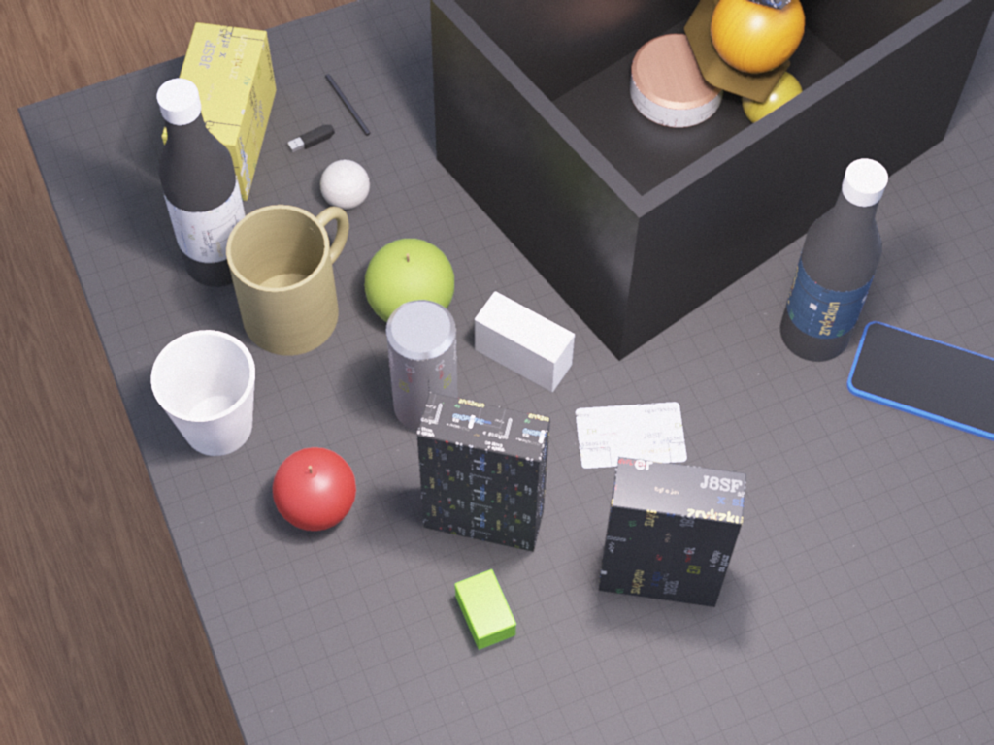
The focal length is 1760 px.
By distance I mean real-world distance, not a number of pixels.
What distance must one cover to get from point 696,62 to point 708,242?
0.25 metres

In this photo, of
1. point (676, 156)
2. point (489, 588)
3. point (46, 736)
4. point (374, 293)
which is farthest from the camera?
point (46, 736)

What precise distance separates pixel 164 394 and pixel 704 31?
563mm

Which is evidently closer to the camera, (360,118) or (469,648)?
(469,648)

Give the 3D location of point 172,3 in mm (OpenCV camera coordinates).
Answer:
(-466, -530, 2527)

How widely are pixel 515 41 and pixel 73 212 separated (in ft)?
1.38

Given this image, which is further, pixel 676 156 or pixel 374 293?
pixel 676 156

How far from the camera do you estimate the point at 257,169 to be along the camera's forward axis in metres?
1.58

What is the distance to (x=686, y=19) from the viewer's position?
165.8 centimetres

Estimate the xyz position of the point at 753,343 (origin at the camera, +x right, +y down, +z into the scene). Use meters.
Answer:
(0.218, -0.024, 1.495)

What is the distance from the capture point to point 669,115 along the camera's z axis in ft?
5.19

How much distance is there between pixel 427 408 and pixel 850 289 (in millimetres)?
359

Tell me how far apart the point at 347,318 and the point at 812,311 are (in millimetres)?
392

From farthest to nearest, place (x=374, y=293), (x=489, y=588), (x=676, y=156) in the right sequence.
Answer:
(x=676, y=156) → (x=374, y=293) → (x=489, y=588)

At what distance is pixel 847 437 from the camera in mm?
1454

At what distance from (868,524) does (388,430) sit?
1.304 feet

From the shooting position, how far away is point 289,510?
4.502 feet

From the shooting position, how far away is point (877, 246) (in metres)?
1.36

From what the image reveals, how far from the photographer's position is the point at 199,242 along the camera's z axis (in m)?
1.46

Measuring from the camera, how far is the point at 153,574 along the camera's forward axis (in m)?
2.11

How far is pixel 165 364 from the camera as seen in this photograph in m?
1.39

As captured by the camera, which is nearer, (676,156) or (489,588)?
(489,588)

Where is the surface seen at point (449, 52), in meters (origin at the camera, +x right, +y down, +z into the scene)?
(-0.038, -0.258, 1.418)
